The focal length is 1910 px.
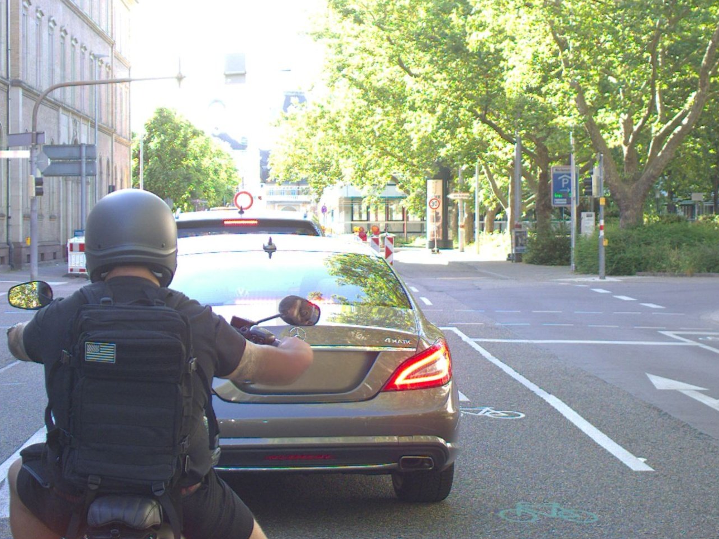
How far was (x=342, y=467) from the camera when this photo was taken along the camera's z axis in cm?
906

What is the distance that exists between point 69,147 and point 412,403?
2219 inches

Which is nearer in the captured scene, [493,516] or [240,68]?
[493,516]

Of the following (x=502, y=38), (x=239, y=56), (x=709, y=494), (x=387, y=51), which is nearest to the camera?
(x=709, y=494)

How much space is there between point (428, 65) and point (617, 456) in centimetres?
6453

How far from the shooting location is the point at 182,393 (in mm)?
4866

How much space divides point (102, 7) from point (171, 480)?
250 ft

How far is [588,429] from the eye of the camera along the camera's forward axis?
14.2 m

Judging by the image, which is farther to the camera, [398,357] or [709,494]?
[709,494]

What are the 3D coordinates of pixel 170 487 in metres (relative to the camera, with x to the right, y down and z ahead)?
(-0.48, 0.55, 4.89)

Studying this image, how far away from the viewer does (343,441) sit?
9.10 m

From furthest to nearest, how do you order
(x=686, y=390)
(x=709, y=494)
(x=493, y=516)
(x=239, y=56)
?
(x=239, y=56) → (x=686, y=390) → (x=709, y=494) → (x=493, y=516)

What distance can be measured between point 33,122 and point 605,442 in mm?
48911

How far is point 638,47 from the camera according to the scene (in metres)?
52.4

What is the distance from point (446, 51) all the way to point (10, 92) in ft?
64.3

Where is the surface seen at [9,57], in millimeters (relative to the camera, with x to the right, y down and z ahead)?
(-10552, -6361, 57288)

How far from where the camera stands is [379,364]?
30.3ft

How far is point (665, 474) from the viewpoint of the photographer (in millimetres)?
11729

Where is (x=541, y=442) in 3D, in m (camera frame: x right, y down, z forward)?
(1.27, 1.20, 13.41)

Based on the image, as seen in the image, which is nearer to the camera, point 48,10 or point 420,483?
point 420,483

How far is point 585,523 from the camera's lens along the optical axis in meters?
9.77

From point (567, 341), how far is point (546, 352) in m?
2.13

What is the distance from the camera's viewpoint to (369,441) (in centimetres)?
909
